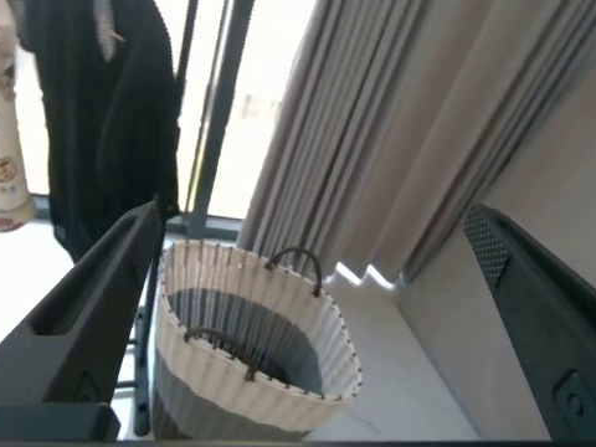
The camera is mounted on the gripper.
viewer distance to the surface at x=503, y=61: 137.9cm
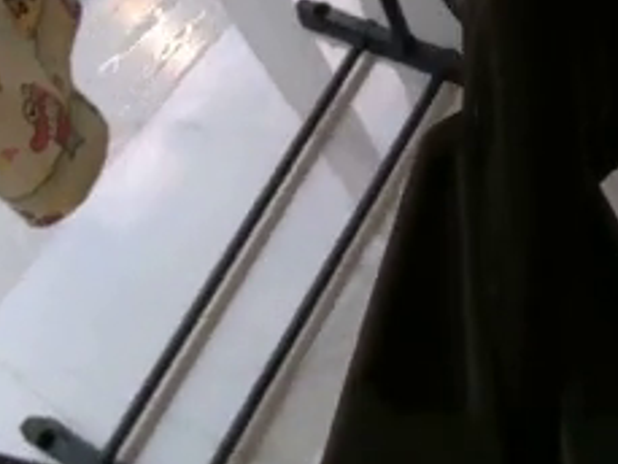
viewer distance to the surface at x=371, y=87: 134.3cm
